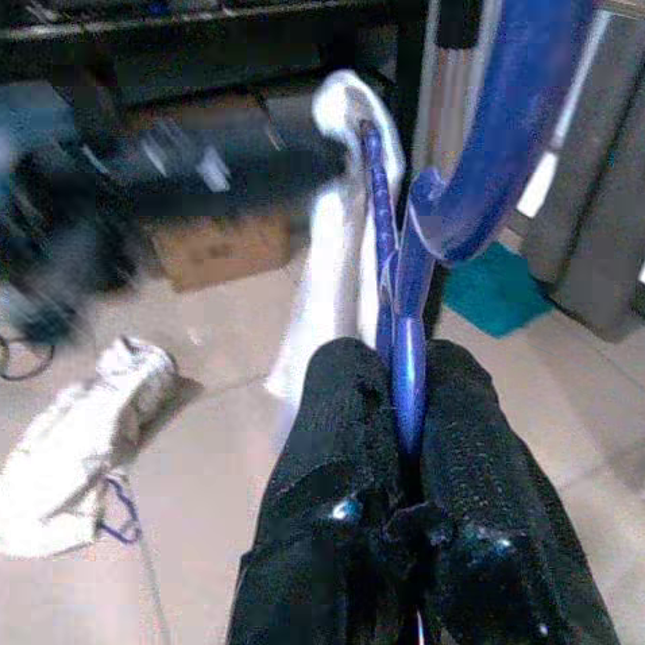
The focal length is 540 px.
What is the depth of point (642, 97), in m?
0.916
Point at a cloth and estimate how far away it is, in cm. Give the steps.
Location: (41, 512)
Opposite edges: (19, 556), (134, 339)
Size in the image = sqrt((134 - 19)^2 + (556 - 339)^2) = 246 px
Physical size: about 46.8 cm
Depth = focal length * physical size / size in the image = 540 * 46.8 / 246 = 102.7 cm
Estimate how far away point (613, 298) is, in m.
1.099
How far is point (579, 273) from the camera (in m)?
1.145
